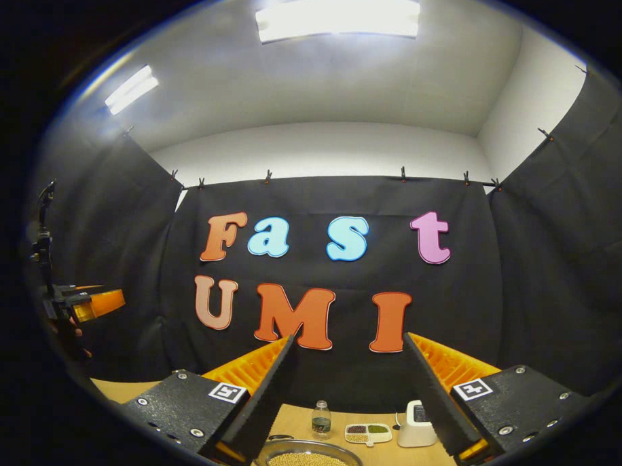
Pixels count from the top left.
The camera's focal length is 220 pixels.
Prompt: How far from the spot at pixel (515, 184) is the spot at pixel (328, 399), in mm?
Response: 1252 mm.

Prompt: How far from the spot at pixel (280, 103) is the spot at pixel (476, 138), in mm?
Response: 2035 mm.

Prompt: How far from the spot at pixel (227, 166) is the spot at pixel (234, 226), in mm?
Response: 1211 mm.

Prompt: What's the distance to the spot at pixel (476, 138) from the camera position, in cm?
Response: 157.1 cm.

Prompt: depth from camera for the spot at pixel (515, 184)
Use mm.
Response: 567 mm.

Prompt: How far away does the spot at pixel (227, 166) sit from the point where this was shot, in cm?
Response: 186.4 cm.

